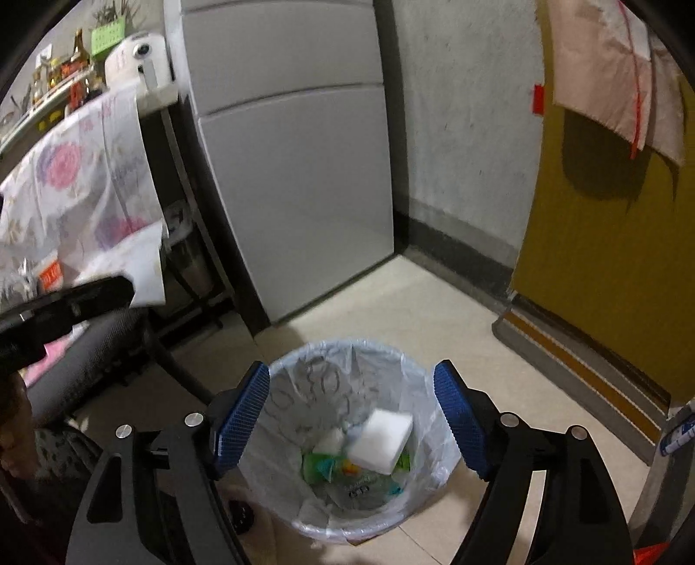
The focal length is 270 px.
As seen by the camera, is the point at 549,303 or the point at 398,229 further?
the point at 398,229

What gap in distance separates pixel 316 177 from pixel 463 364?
0.60m

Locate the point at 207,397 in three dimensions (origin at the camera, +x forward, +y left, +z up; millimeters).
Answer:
(281, 175, -125)

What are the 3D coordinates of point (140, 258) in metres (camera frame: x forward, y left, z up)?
(0.249, 0.252, 0.045)

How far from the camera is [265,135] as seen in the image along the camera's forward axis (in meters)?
0.48

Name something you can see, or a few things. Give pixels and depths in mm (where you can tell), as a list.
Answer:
- white foam block (382, 441): 352 mm
- mustard-yellow door (617, 244)
- crumpled white tissue (328, 441): 467 mm
- round trash bin (417, 373): 330 mm
- grey fridge (295, 182): 591 mm

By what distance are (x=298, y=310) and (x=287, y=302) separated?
0.246 ft

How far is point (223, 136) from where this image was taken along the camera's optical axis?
1.407 ft

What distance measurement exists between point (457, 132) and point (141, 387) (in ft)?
4.08

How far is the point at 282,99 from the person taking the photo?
1.493 ft

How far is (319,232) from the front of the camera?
71.4cm

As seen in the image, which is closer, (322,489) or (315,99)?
(322,489)

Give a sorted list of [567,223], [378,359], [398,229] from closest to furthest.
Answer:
[378,359] < [567,223] < [398,229]

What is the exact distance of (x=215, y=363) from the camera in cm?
71.0

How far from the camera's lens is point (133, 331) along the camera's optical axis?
20.3cm

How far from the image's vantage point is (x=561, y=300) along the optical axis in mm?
530

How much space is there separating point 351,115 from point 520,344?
2.498 ft

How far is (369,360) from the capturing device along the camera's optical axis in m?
0.39
